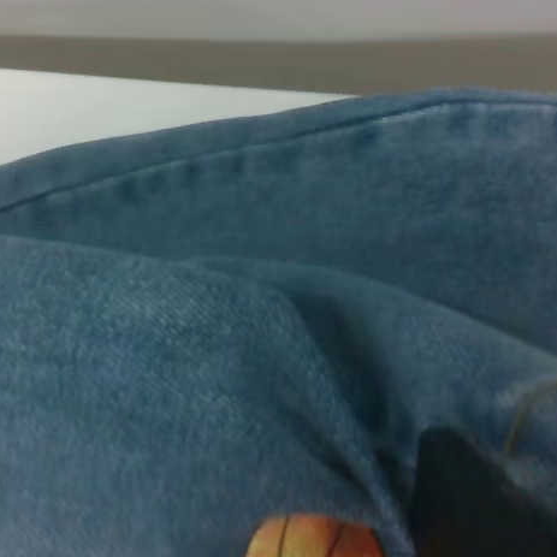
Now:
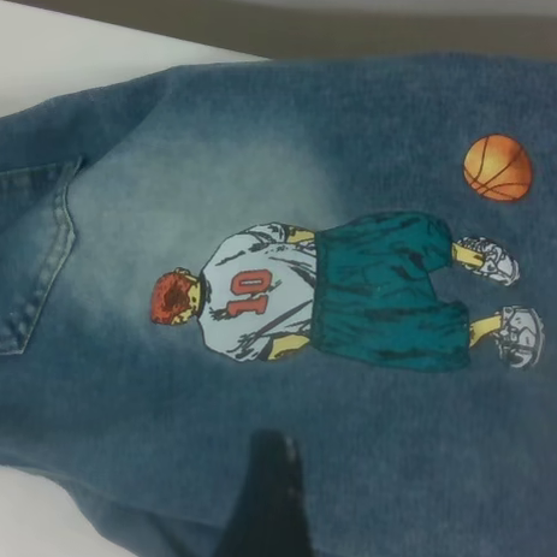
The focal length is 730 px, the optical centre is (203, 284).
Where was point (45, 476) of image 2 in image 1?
out of view
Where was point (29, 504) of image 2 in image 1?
out of view
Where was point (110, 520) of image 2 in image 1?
out of view
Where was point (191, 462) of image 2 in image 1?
out of view
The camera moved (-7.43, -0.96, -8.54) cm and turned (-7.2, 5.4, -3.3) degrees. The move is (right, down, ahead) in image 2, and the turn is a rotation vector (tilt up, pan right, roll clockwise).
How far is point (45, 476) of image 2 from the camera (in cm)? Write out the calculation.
In image 1: out of view, so can't triangulate
Depth ≈ 35.1 cm
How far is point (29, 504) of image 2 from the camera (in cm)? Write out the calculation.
In image 1: out of view, so can't triangulate
Depth ≈ 36.9 cm
